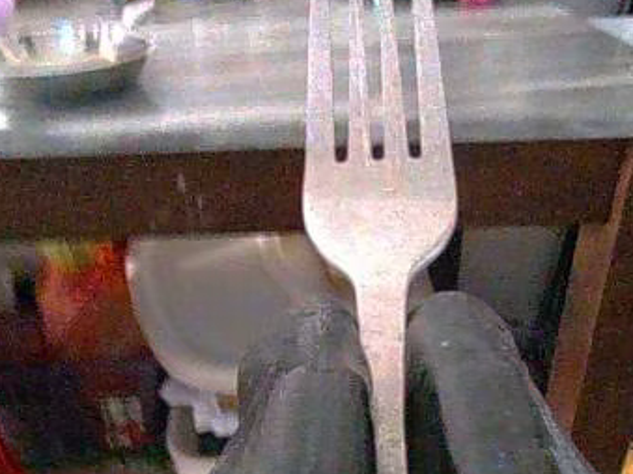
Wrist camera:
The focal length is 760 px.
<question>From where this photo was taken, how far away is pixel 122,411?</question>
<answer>That's 1.185 m.</answer>
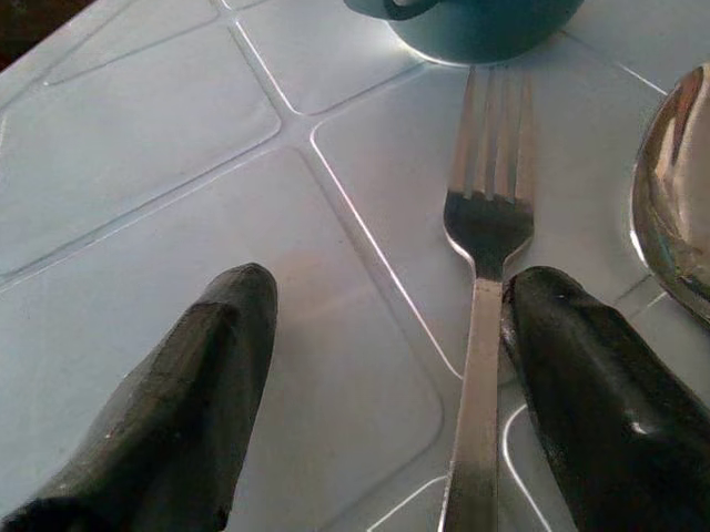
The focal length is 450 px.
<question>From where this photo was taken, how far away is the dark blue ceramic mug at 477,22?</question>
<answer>That's 0.134 m.</answer>
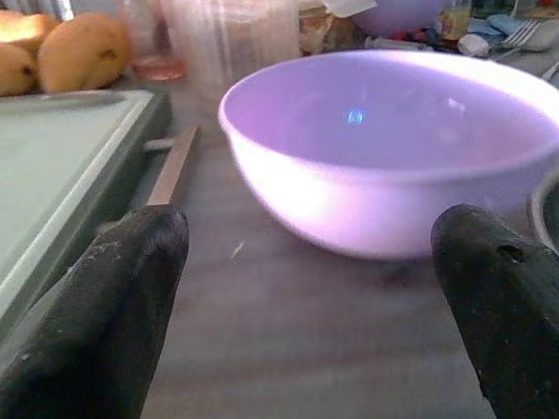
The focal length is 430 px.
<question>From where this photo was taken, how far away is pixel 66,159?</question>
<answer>That's 0.246 m.</answer>
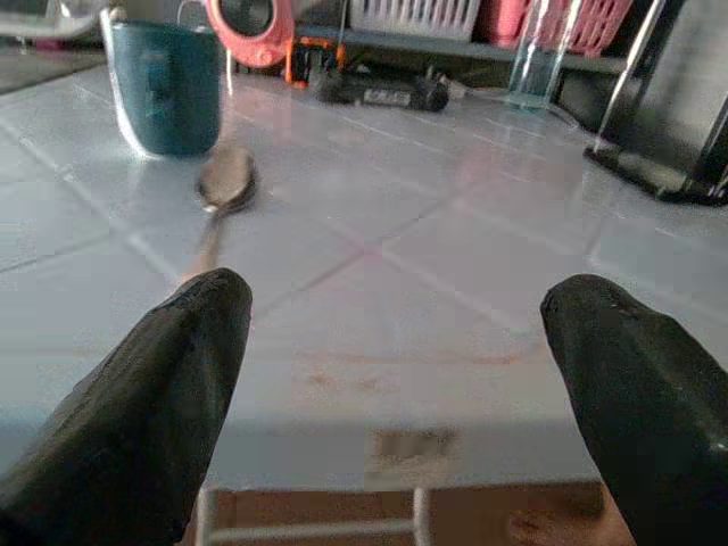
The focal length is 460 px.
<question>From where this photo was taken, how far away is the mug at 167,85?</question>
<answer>That's 0.326 m.</answer>
